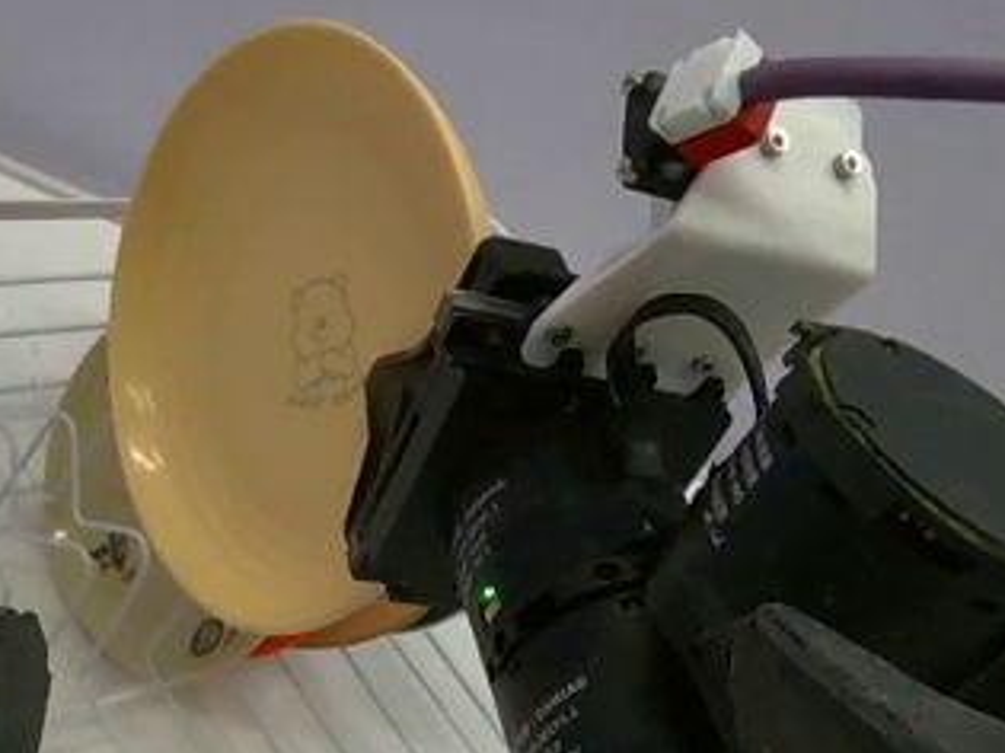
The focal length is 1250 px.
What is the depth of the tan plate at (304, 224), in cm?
40.0
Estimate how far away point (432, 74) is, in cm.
70.4
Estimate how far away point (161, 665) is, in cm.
50.7
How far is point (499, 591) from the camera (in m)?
0.268
